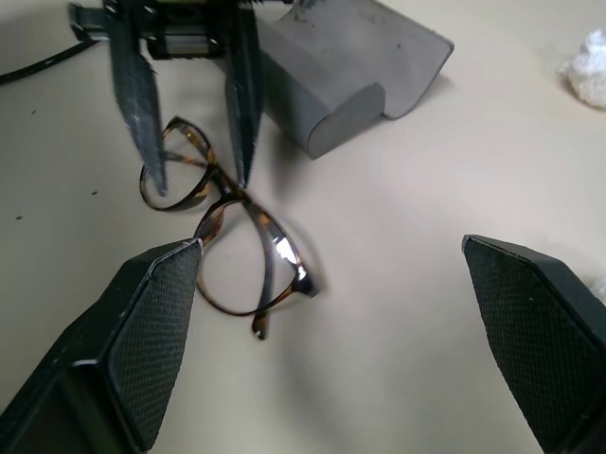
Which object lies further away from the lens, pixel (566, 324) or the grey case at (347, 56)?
grey case at (347, 56)

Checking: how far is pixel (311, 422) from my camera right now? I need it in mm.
129

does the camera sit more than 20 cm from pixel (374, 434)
No

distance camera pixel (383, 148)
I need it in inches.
8.4

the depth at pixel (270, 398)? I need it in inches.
5.3

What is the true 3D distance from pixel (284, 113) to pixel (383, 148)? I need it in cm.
5.9

